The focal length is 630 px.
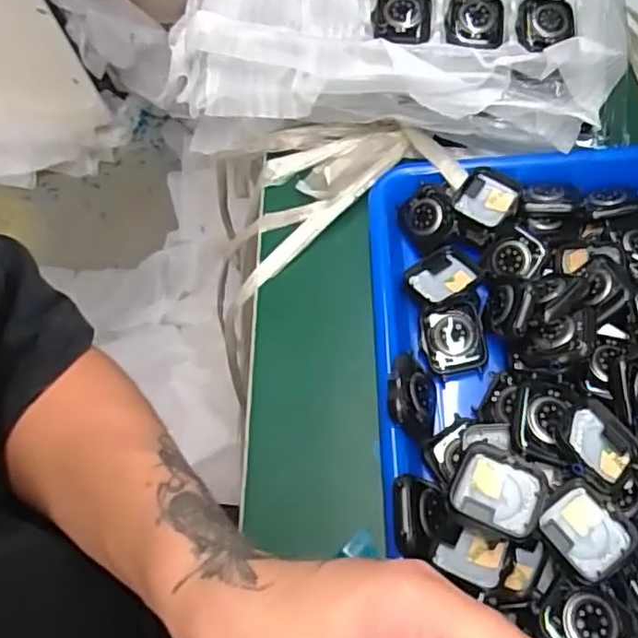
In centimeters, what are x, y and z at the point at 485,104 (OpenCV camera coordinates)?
(11.0, -14.2, 39.0)

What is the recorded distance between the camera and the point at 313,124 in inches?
17.99

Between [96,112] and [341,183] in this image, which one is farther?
[96,112]

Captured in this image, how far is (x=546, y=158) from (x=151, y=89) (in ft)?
4.136

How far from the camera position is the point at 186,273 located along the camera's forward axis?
50.19 inches

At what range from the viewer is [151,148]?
150.3 centimetres

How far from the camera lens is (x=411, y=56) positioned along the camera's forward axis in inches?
15.10

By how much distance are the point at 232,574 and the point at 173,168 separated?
4.411ft

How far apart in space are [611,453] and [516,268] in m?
0.123

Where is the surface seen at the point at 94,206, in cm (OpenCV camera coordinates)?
(-47.3, -25.5, 147.4)

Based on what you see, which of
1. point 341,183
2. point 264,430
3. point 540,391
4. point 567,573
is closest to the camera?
point 567,573

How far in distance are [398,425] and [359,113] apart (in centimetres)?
22.4

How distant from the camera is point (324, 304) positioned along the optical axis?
1.512 ft

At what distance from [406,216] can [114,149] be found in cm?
125.7

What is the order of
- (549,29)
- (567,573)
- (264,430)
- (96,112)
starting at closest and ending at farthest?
(567,573) < (549,29) < (264,430) < (96,112)

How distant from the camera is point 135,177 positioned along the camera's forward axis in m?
1.497

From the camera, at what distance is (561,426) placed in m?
0.306

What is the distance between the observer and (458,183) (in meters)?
0.403

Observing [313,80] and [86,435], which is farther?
[313,80]

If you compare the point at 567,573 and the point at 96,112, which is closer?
the point at 567,573

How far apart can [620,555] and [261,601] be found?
171mm

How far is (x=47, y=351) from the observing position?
361 millimetres

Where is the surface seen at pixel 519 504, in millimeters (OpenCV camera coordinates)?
(99, 89, 298)
